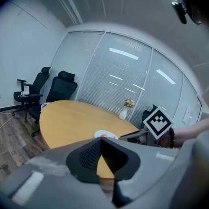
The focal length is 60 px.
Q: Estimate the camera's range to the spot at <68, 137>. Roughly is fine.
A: ~20 centimeters
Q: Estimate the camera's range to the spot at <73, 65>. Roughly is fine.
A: ~102 centimeters
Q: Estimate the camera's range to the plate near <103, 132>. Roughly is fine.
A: ~34 centimeters
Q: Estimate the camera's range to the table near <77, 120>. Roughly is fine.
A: ~36 centimeters
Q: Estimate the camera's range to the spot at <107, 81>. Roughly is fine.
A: ~102 centimeters
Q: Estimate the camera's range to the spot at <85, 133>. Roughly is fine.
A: ~28 centimeters
